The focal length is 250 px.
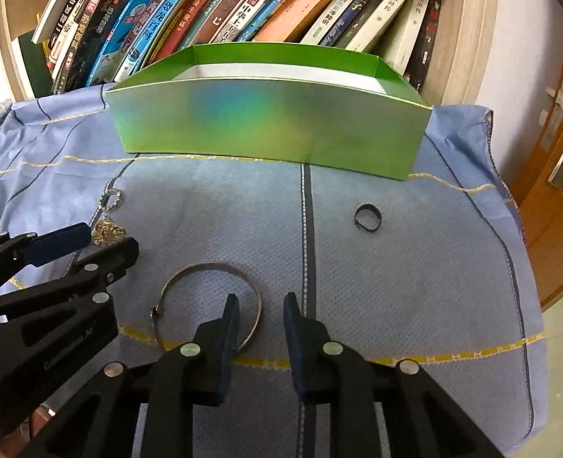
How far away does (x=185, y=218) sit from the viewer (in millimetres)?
166

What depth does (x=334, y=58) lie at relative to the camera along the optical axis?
0.955 ft

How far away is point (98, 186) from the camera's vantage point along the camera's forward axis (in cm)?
18.6

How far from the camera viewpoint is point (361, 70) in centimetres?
29.8

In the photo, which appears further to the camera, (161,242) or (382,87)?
(382,87)

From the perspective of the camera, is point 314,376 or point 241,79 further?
point 241,79

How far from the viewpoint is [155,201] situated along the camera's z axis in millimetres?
176

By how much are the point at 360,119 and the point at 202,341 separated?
0.172m

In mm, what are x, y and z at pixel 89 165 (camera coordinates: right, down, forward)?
(-205, -72, 209)

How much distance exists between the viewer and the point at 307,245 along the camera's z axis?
157 mm

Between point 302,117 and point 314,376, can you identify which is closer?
point 314,376

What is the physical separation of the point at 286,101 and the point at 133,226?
0.467 feet

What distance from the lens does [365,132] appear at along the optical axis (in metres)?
0.177

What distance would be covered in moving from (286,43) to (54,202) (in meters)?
0.342

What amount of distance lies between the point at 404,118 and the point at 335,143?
0.059 metres

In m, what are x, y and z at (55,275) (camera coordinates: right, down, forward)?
(-0.162, 0.032, 0.126)

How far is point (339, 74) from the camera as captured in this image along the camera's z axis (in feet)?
1.015
